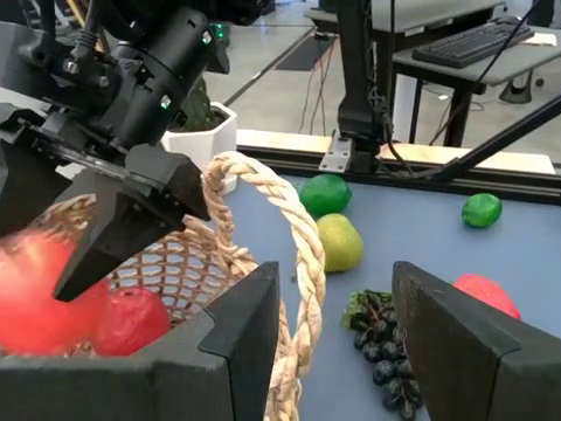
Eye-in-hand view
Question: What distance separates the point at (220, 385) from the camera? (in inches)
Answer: 2.2 inches.

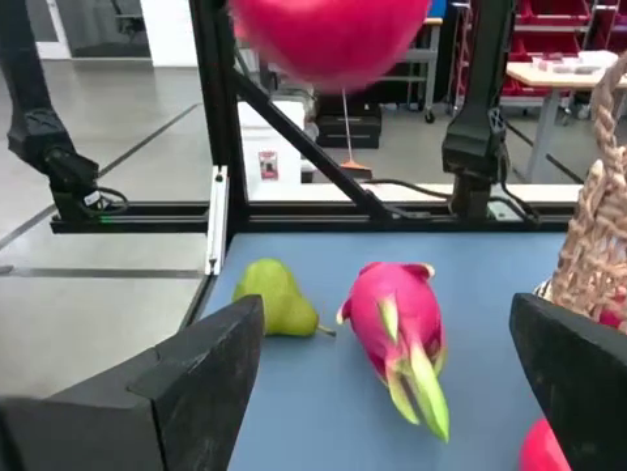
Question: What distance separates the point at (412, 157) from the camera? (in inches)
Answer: 125.6 inches.

